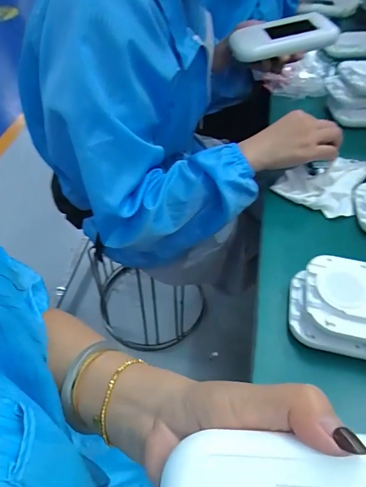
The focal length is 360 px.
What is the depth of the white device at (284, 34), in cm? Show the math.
Endpoints: (230, 49), (336, 26)
True span ≈ 17.2 cm
Span in pixels = √((336 − 230)² + (49 − 26)²) = 108 px
Depth = focal length × true span / span in pixels = 360 × 17.2 / 108 = 57.3 cm
